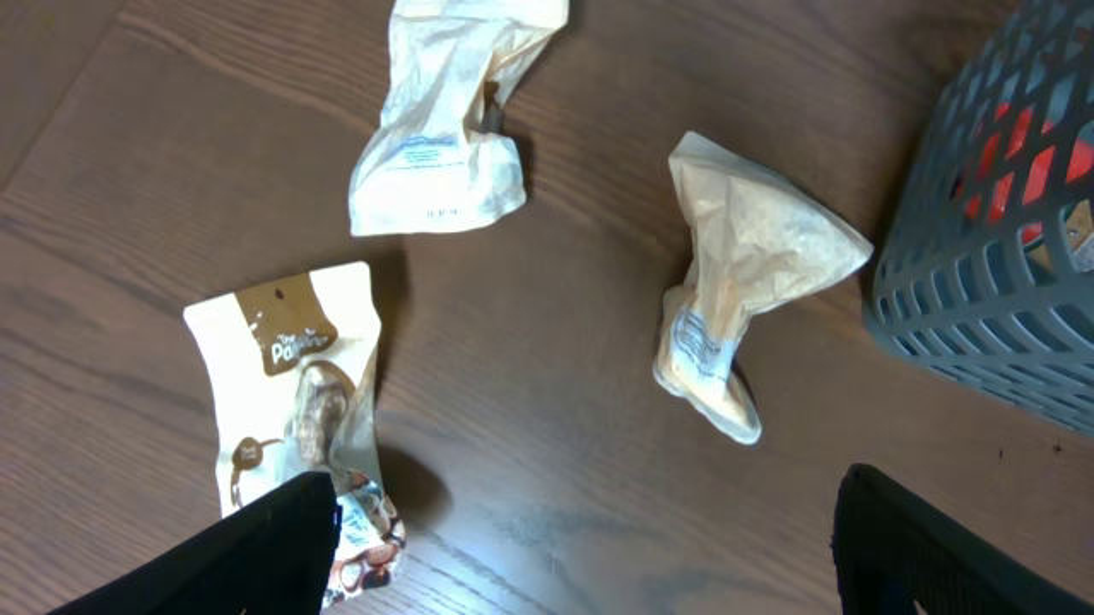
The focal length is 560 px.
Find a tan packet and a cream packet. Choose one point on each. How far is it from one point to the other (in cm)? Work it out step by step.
Tan packet: pixel (286, 333), depth ≈ 39.1 cm
Cream packet: pixel (776, 248), depth ≈ 37.5 cm
Difference in the image plane ≈ 34.4 cm
Depth difference = 39.1 − 37.5 = 1.6 cm
Total distance = √(difference in the image plane² + depth difference²) = √(34.4² + 1.6²) = 34.4 cm
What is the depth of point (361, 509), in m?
0.344
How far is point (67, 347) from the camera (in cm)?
41.5
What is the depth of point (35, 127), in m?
0.450
